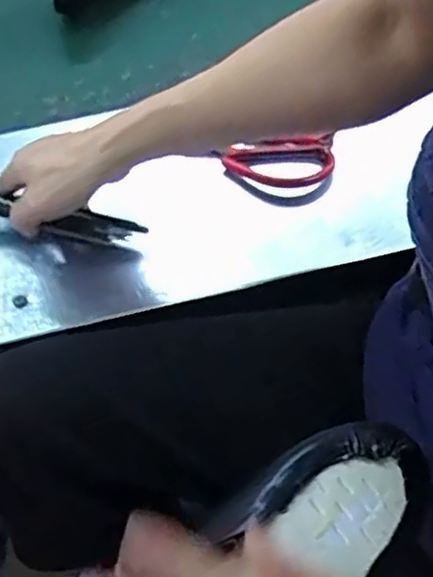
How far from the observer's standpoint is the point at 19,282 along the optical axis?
0.535 metres

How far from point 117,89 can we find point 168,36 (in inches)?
3.66

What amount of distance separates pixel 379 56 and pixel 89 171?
0.667ft

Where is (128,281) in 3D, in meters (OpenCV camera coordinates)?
(-0.075, -0.003, 0.547)

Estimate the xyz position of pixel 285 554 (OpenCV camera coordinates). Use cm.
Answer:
(3.3, 12.8, 29.7)

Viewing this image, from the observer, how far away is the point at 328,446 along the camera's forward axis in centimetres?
34.3

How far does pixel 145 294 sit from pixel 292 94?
201 mm

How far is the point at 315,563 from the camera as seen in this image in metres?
0.299

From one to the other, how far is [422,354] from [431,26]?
0.192 m

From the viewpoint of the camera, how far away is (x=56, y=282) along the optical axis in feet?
1.779

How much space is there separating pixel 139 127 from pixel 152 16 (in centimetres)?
37.1

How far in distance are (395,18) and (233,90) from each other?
0.345 ft

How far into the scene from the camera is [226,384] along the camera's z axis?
0.537m

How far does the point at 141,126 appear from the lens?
45.3 cm

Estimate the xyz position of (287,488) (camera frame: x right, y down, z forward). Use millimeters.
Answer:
(36, 103, 321)

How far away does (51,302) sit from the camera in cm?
53.5

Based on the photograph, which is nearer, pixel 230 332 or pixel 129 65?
pixel 230 332

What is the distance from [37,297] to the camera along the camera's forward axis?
53.3 centimetres

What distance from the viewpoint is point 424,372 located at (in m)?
0.410
